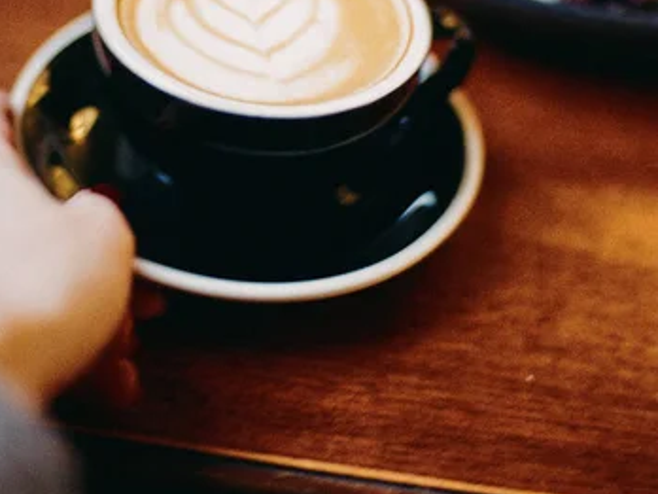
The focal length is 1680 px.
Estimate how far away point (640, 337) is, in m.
0.484
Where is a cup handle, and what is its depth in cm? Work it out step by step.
Pixel: (447, 63)
Endpoints: (430, 108), (458, 16)
Span in the image = sqrt((458 - 430)^2 + (108 - 16)^2) = 96 px
Actual span ≈ 2.8 cm
Distance from the camera = focal length * actual span / span in the image = 1680 * 2.8 / 96 = 49.0 cm
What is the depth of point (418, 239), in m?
0.472
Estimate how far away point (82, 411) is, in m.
0.443
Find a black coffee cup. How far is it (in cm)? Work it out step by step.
Pixel: (271, 148)
Endpoints: (120, 144), (464, 76)
Span in the image = sqrt((464 - 120)^2 + (144 - 76)^2) = 351 px
Actual span ≈ 9.8 cm
Distance from the camera = focal length * actual span / span in the image = 1680 * 9.8 / 351 = 46.9 cm
